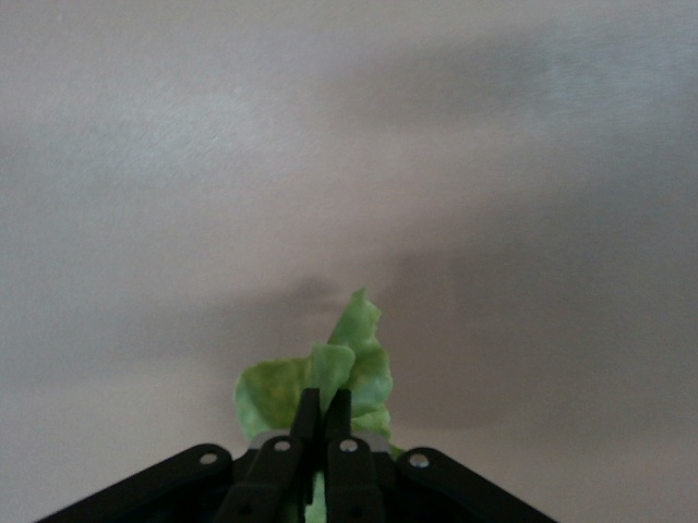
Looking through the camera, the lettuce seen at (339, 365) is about 15.9 cm away.
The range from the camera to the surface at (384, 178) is 21.7 cm.
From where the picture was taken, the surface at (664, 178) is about 21.4 cm away.
